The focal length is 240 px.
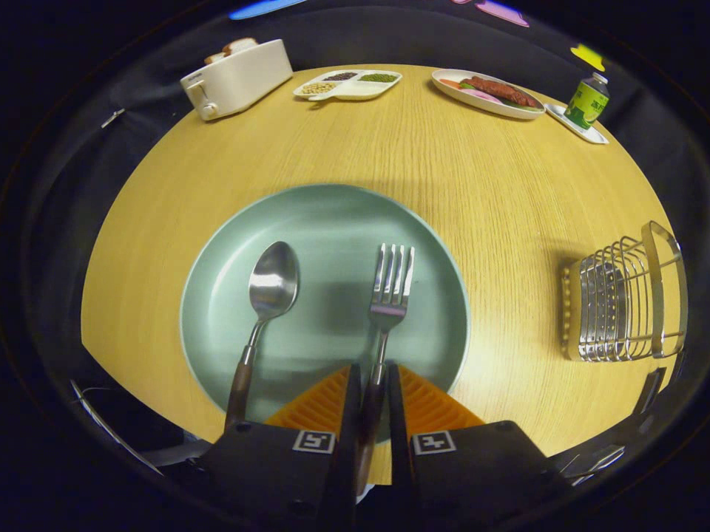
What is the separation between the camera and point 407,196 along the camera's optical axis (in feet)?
0.65

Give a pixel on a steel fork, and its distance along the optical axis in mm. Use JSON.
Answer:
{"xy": [391, 284], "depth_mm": 162}

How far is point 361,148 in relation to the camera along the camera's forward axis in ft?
0.76

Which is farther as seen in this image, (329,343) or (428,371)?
(329,343)

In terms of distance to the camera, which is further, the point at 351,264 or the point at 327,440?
the point at 351,264

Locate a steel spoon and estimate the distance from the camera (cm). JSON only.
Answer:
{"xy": [271, 284], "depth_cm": 17.4}

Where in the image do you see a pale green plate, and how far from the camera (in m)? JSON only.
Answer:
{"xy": [324, 222], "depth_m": 0.189}

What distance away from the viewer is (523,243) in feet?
0.55

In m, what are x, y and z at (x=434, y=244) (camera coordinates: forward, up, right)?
(0.154, 0.017, 0.052)

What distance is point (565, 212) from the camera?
0.565ft

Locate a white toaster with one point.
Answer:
[238, 77]

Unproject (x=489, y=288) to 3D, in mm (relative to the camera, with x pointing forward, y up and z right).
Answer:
(159, -19, 99)

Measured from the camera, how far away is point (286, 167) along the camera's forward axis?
23.5 cm

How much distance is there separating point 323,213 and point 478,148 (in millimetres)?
192

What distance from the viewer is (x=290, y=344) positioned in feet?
0.53

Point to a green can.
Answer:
(587, 101)

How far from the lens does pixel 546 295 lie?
0.15m

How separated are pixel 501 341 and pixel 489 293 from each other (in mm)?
42

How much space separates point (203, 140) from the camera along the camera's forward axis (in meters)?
0.31

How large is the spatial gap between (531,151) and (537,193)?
0.300 feet

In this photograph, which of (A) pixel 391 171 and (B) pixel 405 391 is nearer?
(B) pixel 405 391

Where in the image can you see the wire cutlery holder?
[623,300]

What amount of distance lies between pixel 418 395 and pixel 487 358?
7.5cm
